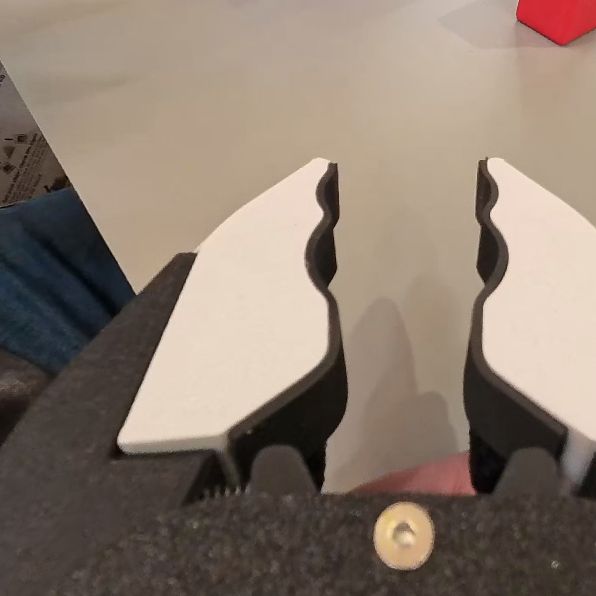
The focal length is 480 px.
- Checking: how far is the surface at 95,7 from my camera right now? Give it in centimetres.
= 32.6
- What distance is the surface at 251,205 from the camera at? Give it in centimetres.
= 10.8
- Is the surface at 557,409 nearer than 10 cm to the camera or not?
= Yes.
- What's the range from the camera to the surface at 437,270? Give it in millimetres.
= 196
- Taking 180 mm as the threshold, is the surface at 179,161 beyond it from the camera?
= Yes.
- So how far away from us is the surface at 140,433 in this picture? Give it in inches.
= 2.9
